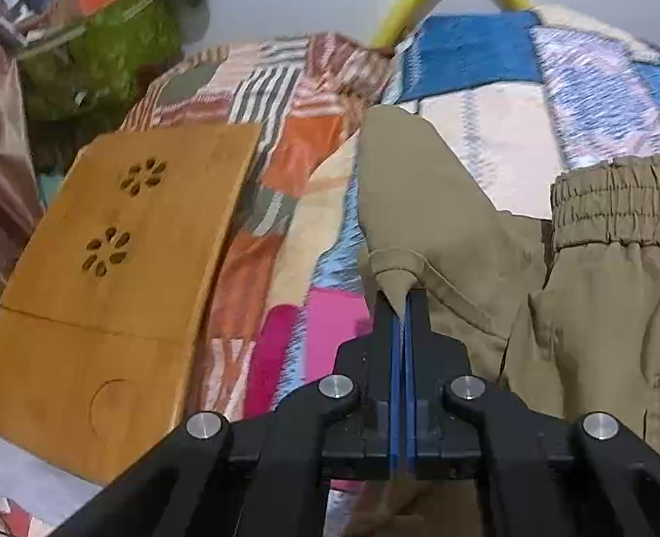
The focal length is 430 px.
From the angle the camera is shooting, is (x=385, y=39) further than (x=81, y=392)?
Yes

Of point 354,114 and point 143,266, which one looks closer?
point 143,266

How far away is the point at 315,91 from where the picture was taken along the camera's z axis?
29.10 inches

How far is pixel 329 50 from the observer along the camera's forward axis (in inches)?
29.56

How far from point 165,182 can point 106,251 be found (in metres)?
0.13

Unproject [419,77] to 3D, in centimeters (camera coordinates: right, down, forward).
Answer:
(12.7, -27.8, 56.6)

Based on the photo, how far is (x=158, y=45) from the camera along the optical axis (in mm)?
1224

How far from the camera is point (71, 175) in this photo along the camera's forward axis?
0.61 metres

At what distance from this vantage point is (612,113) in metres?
0.41

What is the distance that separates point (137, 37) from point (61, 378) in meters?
1.14

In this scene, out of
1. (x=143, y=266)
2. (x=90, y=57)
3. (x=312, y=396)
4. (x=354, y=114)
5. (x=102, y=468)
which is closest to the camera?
(x=312, y=396)

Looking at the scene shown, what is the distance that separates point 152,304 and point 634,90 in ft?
2.18

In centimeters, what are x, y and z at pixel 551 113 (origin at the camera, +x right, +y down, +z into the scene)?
(26.3, -18.2, 43.5)

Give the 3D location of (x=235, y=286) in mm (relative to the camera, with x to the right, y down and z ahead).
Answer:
(-109, 22, 483)

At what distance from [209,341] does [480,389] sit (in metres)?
0.41

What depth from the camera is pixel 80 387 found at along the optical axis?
0.39m

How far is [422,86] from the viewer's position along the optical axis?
1.760ft

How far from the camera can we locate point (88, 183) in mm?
587

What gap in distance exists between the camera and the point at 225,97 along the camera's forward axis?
72.1 centimetres

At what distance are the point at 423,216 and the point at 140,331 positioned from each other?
0.39 m

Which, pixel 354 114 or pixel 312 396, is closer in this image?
pixel 312 396

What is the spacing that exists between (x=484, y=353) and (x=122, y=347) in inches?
15.57

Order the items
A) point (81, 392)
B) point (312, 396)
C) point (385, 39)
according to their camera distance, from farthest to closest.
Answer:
point (385, 39)
point (81, 392)
point (312, 396)
